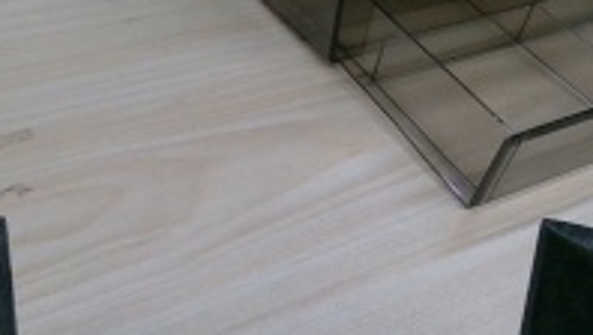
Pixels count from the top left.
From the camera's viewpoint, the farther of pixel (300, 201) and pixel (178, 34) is pixel (178, 34).
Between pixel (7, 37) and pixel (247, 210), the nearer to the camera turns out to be pixel (247, 210).
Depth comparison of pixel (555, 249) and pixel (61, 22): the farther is pixel (61, 22).
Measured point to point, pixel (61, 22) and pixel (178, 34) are 4.9 cm apart.
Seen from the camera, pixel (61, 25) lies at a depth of 26.4 cm.
